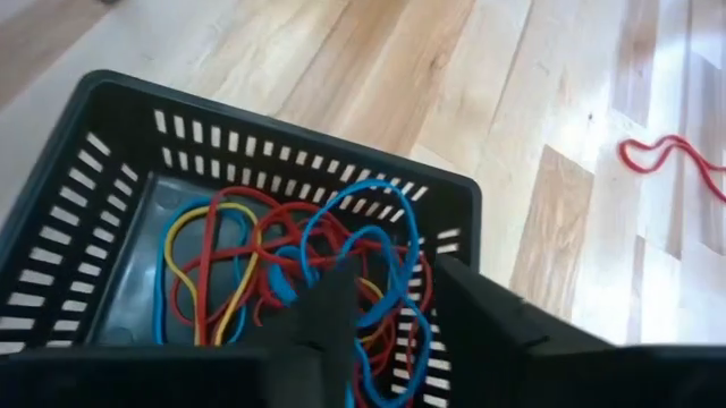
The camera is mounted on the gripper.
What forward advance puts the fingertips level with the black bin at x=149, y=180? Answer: 6.2 cm
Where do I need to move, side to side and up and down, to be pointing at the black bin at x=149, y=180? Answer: left: 10.8 cm, up: 1.0 cm
